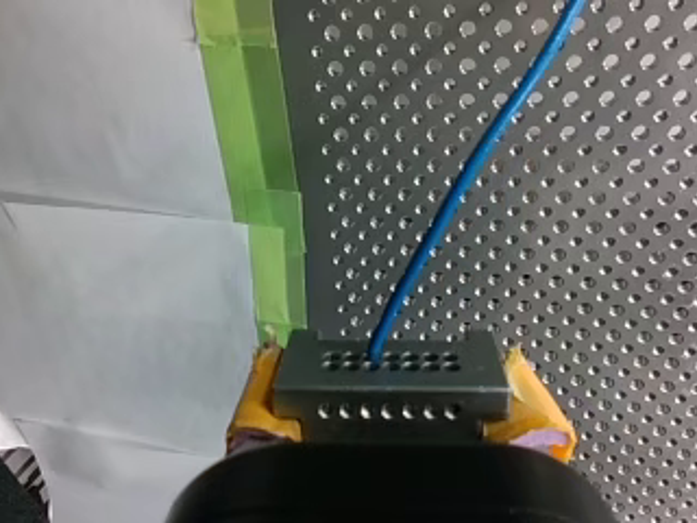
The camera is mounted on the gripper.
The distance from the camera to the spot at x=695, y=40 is 35.1 cm.
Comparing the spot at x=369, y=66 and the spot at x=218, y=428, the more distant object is the spot at x=218, y=428.
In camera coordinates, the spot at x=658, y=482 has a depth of 49.0 cm.
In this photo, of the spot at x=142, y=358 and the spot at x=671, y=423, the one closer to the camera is the spot at x=671, y=423.
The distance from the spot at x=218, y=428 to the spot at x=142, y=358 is 8.8 cm.
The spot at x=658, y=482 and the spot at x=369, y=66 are 37.6 cm apart.
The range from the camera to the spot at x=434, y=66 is 39.2 cm.
